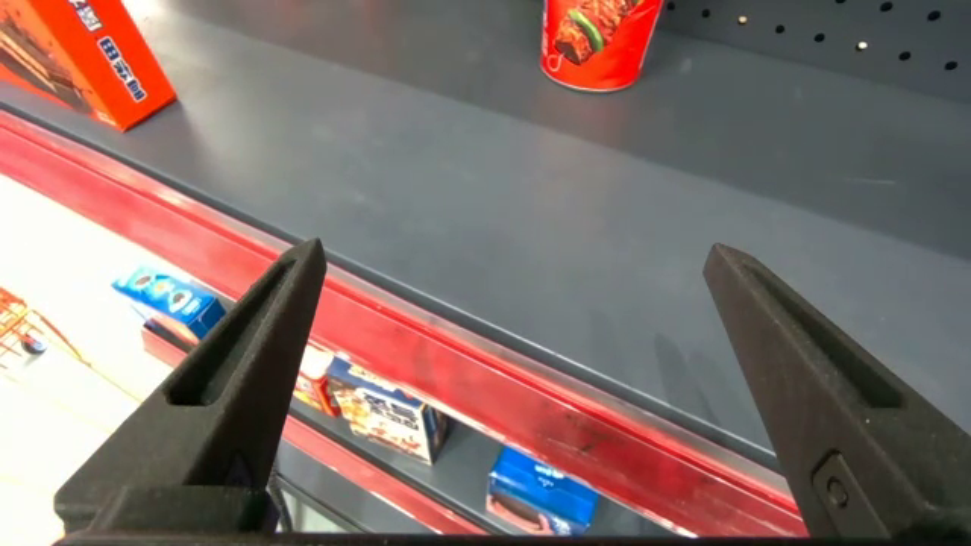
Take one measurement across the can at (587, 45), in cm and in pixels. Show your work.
Real size ≈ 6.7 cm
Opposite edges: (542, 45), (647, 45)
Size in the image = 647 − 542 = 105 px
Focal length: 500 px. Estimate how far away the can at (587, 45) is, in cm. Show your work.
Depth = focal length × real size ÷ size in the image = 500 × 6.7 ÷ 105 = 31.9 cm
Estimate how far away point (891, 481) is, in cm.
6.7
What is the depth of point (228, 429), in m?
0.075
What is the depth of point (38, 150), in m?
0.319
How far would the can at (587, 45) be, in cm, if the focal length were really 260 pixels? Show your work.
Depth = focal length × real size ÷ size in the image = 260 × 6.7 ÷ 105 = 16.6 cm
